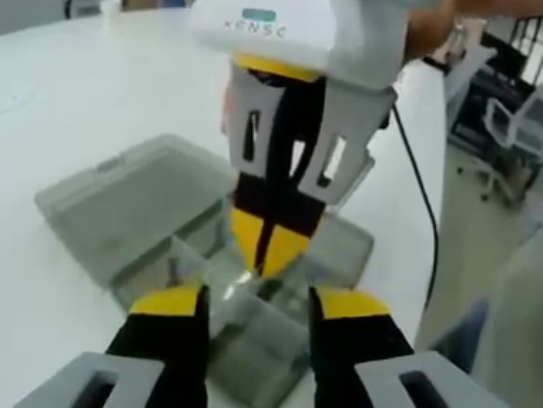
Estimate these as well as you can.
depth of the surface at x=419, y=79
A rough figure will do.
1.00 meters.
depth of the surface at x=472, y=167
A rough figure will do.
2.28 meters.
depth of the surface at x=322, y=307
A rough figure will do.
0.09 meters.
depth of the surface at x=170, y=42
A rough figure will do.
0.67 meters.
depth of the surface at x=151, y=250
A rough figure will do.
0.18 meters.
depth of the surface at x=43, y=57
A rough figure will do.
0.46 meters.
